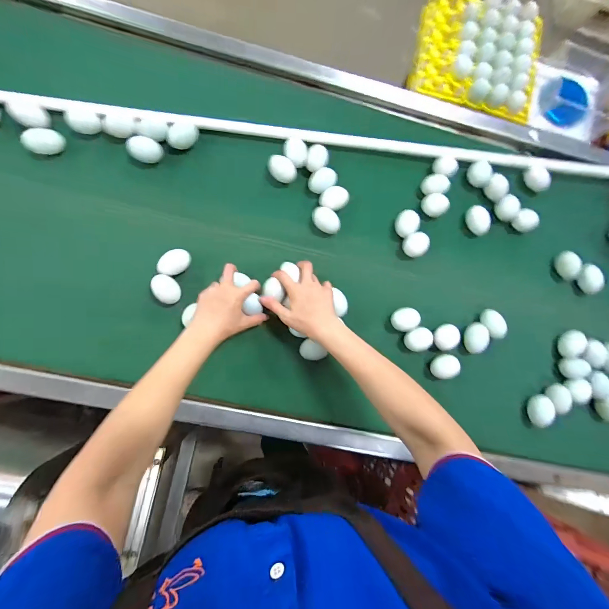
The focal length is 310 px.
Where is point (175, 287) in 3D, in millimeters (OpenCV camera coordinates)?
(-241, -32, 571)

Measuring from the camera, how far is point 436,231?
67.3 cm

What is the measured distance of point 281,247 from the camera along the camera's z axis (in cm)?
68.8

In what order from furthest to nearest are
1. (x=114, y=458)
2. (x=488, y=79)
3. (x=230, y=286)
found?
1. (x=488, y=79)
2. (x=230, y=286)
3. (x=114, y=458)

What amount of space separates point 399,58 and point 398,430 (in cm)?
158.6

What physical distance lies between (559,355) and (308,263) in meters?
0.59

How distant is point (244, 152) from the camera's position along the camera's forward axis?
0.64 metres

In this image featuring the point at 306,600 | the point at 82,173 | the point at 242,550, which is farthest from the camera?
the point at 82,173

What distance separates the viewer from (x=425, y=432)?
1.304 ft

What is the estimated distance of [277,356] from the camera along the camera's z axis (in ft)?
1.92

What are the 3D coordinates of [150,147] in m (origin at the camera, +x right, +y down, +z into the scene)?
(-0.296, -0.302, 0.589)

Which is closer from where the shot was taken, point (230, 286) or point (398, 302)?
point (230, 286)

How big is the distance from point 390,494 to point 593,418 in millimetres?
481

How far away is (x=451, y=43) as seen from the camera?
2.483 ft

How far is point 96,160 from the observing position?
0.61 m

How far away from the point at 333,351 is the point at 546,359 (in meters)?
0.53

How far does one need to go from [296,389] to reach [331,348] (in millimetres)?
135

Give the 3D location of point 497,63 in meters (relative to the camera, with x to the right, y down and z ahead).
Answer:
(0.465, -0.579, 0.737)

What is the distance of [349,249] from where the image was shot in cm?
66.9

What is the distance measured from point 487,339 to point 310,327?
0.38m

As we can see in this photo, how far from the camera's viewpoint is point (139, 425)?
358 millimetres

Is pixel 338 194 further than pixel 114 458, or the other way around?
pixel 338 194

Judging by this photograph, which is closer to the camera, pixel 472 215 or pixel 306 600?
pixel 306 600
